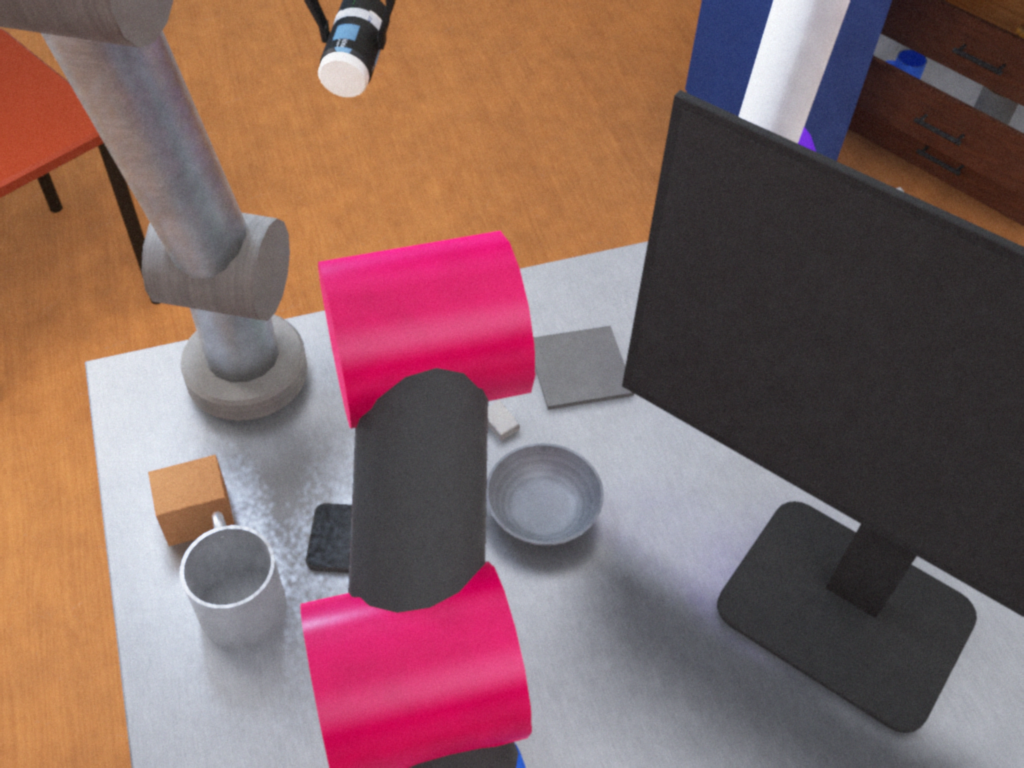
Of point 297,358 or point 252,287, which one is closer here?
point 252,287

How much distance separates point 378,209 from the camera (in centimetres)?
248.8

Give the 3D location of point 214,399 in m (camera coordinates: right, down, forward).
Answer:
(-0.322, 0.017, 1.198)

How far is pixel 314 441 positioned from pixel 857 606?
591mm

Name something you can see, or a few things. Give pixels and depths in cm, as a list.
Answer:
- mug [232, 579]: 110.0 cm
- jar [352, 47]: 140.7 cm

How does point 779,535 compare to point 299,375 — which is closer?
point 779,535

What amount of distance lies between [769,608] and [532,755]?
277mm

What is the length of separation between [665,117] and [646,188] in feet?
0.87

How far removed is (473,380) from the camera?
58.7 cm

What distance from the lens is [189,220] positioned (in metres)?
0.98

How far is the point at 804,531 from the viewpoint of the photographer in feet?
3.76

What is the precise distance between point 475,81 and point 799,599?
1978 millimetres

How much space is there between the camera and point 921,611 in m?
1.09

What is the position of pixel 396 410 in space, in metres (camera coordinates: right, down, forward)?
(-0.060, 0.014, 0.571)

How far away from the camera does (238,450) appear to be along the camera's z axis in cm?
119.9

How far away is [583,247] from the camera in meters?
2.44

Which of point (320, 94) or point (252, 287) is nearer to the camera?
point (252, 287)

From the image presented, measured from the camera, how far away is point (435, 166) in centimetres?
258.1
